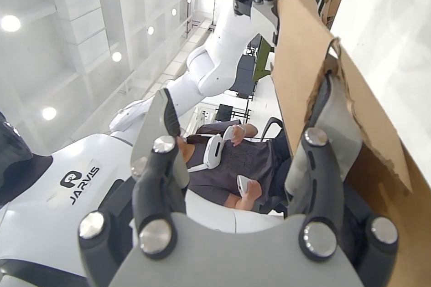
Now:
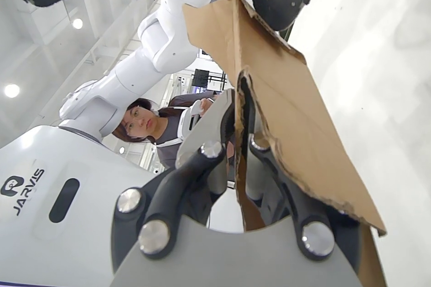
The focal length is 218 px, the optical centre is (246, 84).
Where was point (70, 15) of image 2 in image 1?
[111, 49]
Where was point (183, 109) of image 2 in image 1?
[210, 137]
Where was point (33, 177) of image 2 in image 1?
[89, 173]
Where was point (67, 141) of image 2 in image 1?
[118, 148]
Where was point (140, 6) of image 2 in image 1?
[173, 43]
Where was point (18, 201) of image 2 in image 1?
[75, 192]
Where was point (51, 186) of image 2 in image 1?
[103, 183]
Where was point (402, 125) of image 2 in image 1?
[411, 138]
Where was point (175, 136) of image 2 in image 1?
[201, 162]
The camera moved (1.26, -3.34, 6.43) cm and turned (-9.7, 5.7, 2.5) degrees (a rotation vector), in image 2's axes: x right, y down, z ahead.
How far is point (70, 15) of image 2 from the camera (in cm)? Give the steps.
Same point in image 1: (111, 49)
Lens distortion: too large to triangulate
Depth by eye: about 467.1 cm
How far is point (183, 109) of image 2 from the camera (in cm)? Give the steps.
Same point in image 1: (210, 137)
Lens distortion: small
With the camera's turn undone = (210, 137) rotated by (9.7, -5.7, -2.5) degrees = (190, 102)
Shift in x = 190 - 183 = 7 px, too small to triangulate
Depth by eye: about 103.9 cm
